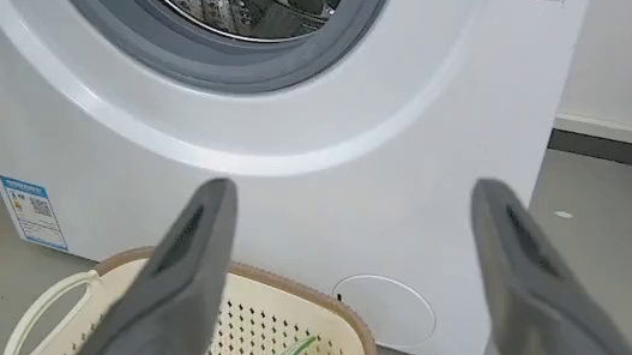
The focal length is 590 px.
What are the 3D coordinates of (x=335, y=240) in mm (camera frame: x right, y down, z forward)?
(19, 61, 584)

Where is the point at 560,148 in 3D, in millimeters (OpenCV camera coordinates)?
(422, -52, 1001)

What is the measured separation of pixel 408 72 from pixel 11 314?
1.913 ft

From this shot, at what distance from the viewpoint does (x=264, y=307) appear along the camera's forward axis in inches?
23.77

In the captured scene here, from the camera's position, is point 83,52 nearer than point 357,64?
No

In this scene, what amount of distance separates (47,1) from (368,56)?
315mm

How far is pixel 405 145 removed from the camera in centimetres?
48.8

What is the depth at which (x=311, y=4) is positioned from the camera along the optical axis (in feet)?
2.876

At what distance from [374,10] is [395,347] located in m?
0.377

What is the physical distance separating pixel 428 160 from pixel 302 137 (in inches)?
4.75

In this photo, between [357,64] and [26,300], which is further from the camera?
[26,300]

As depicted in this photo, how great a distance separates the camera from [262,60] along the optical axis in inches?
20.65

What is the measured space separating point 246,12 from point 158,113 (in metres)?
0.329

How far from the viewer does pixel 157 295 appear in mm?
85

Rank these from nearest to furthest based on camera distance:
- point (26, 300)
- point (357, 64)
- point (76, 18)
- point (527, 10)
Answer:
point (527, 10) < point (357, 64) < point (76, 18) < point (26, 300)

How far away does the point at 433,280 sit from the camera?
572 millimetres

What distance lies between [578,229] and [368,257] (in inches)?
17.10

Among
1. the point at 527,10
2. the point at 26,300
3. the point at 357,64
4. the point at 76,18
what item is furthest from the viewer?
the point at 26,300

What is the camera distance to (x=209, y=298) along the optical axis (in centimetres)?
9.2

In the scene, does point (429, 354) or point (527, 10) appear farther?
point (429, 354)

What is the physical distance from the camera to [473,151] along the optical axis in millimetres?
469

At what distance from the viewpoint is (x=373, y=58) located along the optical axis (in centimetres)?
47.2

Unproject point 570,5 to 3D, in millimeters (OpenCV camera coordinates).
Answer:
(166, -113, 376)
